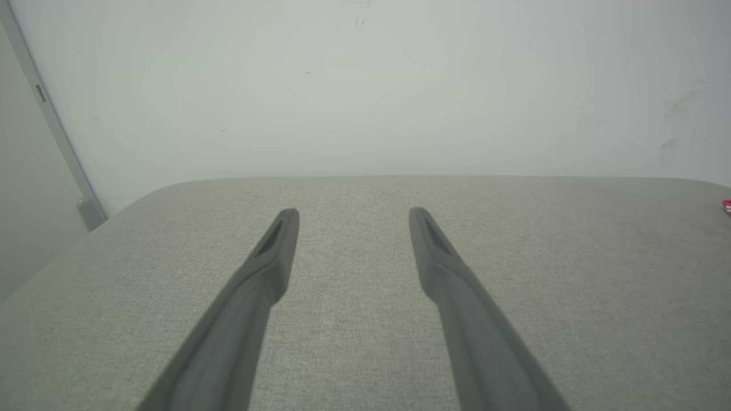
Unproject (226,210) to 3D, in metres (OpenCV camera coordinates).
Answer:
(-0.197, 0.022, 0.389)

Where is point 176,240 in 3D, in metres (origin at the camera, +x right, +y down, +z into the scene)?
(-0.232, 0.055, 0.332)

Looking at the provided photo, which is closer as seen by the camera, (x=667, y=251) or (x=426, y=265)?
(x=426, y=265)

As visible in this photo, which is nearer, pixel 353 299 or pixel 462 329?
pixel 462 329

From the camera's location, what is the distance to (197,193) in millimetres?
451

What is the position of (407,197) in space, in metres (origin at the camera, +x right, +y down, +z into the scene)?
(0.061, 0.003, 0.414)

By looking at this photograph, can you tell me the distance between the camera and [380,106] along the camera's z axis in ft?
1.980

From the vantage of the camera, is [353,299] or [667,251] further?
[667,251]

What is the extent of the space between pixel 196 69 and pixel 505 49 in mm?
638

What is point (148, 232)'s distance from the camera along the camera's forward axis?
0.351m

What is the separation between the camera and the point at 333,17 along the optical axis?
0.529 meters

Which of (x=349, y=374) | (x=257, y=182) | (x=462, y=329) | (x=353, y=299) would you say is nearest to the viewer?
(x=462, y=329)

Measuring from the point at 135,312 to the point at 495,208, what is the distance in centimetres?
42.0

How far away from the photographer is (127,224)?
1.237 ft

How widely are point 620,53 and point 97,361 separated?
3.007 ft

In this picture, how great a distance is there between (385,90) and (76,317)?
0.575 meters

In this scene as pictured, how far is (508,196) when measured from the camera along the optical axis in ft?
1.361

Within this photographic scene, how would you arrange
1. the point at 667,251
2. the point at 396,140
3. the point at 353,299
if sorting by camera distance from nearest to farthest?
the point at 353,299 → the point at 667,251 → the point at 396,140

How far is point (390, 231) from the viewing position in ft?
1.100

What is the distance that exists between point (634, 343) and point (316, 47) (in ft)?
2.051

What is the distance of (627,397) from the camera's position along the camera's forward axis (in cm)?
18.1

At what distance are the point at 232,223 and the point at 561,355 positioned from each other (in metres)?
0.369

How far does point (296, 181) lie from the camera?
48.4cm
